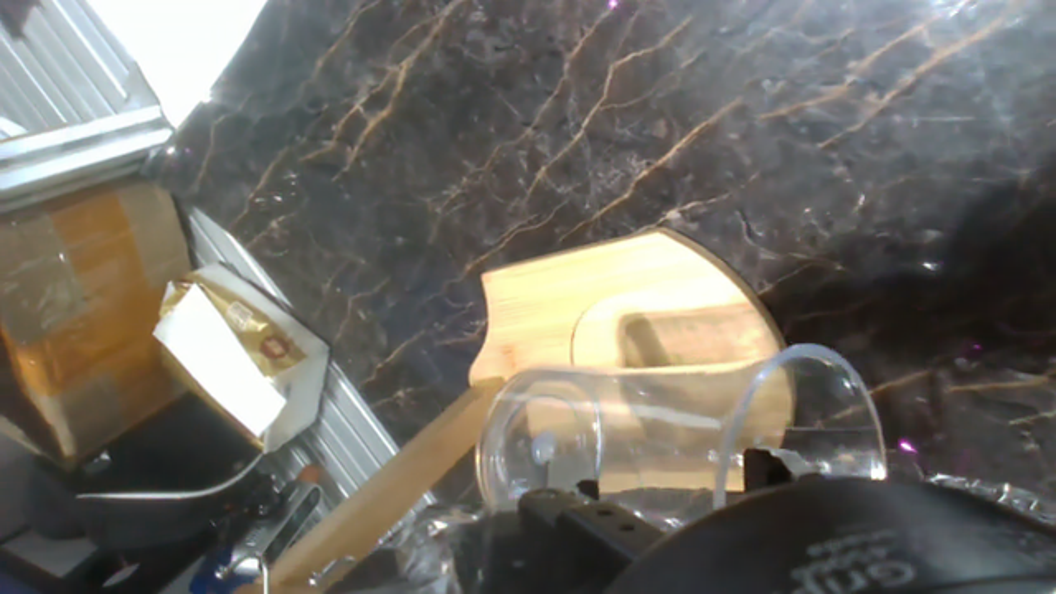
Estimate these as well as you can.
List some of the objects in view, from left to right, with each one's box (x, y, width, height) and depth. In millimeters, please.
1. cardboard box: [0, 180, 190, 287]; 515 mm
2. cardboard box: [153, 264, 175, 188]; 528 mm
3. wooden cutting board: [271, 229, 513, 362]; 383 mm
4. wooden stick: [271, 378, 232, 214]; 348 mm

